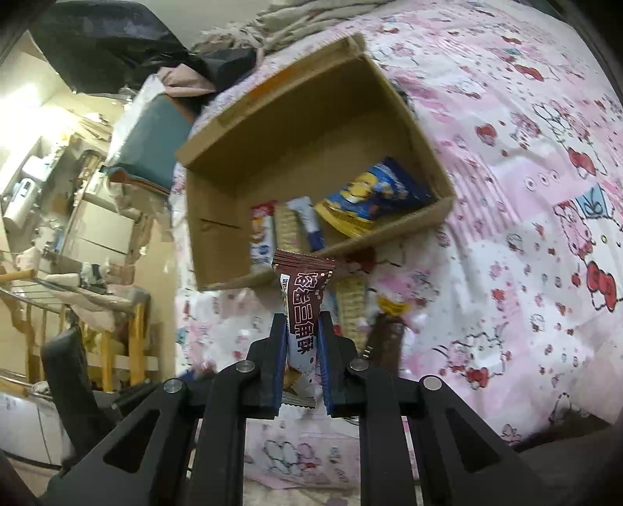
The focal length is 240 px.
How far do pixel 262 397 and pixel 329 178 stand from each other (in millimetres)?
282

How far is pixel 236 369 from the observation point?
2.91 inches

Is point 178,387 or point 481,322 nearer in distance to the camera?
point 178,387

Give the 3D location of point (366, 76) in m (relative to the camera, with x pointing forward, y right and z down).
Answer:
(0.207, 0.074, -0.206)

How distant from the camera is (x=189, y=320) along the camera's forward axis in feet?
1.29

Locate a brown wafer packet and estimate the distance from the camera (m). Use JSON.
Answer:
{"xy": [303, 308], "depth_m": 0.115}

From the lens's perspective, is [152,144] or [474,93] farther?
[152,144]

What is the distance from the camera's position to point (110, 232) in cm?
203.4

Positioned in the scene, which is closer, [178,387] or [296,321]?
[178,387]

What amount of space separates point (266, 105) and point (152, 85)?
0.92m

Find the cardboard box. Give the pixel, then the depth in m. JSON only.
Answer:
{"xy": [389, 121], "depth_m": 0.259}

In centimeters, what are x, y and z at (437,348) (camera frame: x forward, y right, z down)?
(18.8, 12.7, 8.4)

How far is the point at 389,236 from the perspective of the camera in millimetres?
223

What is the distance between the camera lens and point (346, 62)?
0.19 m

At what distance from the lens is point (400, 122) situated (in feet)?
0.72

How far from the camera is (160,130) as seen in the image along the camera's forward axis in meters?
0.60

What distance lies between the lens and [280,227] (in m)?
0.32

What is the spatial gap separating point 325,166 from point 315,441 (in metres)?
0.34

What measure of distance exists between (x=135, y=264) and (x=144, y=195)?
1657mm
